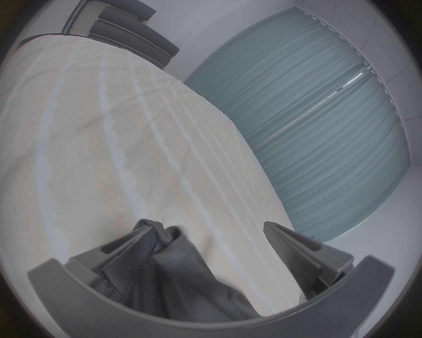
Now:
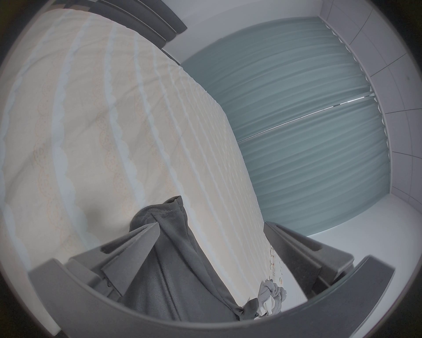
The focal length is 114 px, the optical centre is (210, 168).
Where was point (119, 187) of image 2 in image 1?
[113, 204]
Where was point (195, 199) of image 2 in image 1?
[217, 213]
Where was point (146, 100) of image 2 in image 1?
[147, 108]
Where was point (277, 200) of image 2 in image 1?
[304, 202]
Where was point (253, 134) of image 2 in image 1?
[265, 138]
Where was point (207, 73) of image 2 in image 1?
[208, 88]
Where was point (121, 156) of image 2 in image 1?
[116, 165]
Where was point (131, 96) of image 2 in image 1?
[129, 104]
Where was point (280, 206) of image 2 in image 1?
[308, 208]
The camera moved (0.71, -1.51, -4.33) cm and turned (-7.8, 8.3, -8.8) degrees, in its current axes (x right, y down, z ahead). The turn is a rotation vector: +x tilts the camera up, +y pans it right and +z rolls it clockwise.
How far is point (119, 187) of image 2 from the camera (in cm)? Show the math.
Match in image 1: (113, 204)
Lens distortion: too large to triangulate
Depth ~ 11.1 cm
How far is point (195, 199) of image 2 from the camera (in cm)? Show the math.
Match in image 1: (217, 213)
Lens distortion: small
With the camera's turn undone = (217, 213) rotated by (7.8, -8.3, 8.8) degrees = (195, 195)
Parallax in y = 195 - 199 = -4 px, too small to triangulate
Depth ~ 23.2 cm
